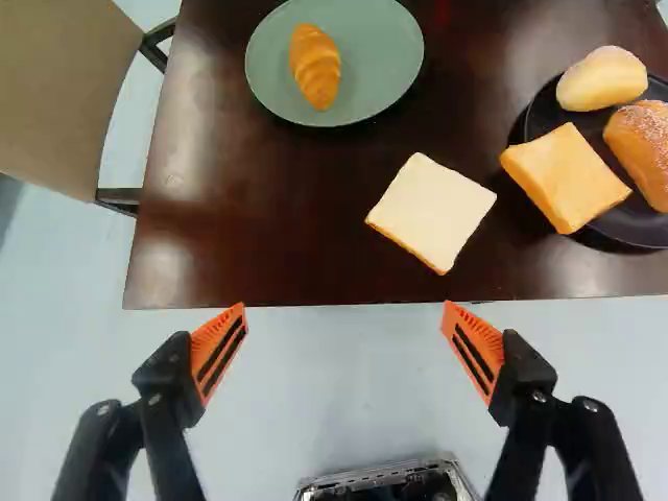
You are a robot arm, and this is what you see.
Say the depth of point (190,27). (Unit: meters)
0.401 m

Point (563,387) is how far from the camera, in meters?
0.874 m

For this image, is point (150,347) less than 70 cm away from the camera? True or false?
false

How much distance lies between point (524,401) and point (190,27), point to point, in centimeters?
63.3 cm

